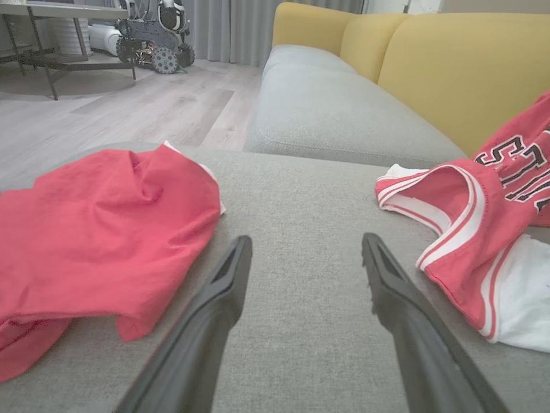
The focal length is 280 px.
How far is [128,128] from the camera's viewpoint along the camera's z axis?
1.448 m

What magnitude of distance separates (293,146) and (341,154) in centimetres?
10.9

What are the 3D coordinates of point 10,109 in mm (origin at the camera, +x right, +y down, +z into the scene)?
(-1328, -486, 1503)

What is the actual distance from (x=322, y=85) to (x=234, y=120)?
82.8cm

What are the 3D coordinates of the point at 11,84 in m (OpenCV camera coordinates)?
(-1.650, -0.764, 1.868)

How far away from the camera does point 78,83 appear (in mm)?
2017

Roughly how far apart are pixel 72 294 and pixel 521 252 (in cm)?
36.0

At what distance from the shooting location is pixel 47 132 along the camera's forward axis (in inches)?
51.85

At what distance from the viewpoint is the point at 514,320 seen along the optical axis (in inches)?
7.53

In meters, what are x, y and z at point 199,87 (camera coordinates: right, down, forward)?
(-0.584, -0.925, 2.281)

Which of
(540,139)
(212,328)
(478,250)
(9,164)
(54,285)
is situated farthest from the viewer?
(9,164)

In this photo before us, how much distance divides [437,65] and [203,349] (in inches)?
45.86

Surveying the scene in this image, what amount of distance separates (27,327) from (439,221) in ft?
1.133

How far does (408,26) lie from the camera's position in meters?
1.220

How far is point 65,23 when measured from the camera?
2.534 meters

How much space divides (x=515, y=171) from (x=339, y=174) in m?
0.210

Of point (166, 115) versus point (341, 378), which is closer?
point (341, 378)

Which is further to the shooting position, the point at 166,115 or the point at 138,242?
the point at 166,115

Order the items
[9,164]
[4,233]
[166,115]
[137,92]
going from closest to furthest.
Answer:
[4,233], [9,164], [166,115], [137,92]

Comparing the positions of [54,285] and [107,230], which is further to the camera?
[107,230]

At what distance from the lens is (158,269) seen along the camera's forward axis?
186mm

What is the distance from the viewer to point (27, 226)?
0.654 feet

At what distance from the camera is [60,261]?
0.187m
